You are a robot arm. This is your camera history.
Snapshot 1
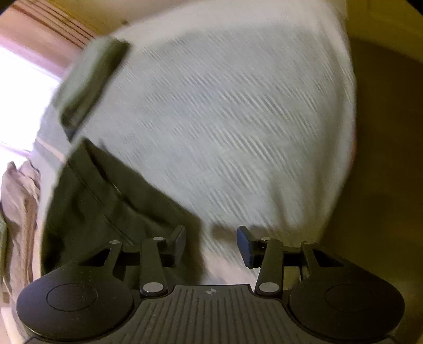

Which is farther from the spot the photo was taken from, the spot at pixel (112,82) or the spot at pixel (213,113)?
spot at pixel (112,82)
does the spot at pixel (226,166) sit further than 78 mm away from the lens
Yes
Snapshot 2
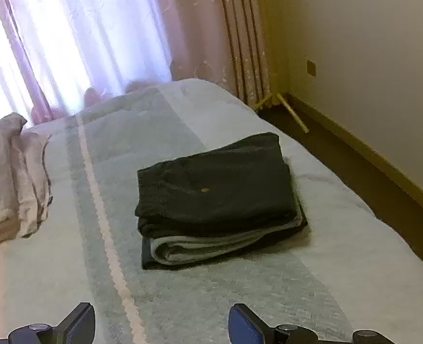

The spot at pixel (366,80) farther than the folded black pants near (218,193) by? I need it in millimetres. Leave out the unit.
884
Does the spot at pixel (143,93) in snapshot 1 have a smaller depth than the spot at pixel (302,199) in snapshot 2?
Yes
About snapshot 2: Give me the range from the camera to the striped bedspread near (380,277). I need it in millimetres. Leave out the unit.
591
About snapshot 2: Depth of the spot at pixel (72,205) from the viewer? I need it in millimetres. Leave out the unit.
918
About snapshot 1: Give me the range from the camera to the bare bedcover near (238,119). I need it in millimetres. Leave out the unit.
195
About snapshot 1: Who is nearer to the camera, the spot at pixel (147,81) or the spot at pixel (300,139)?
spot at pixel (300,139)
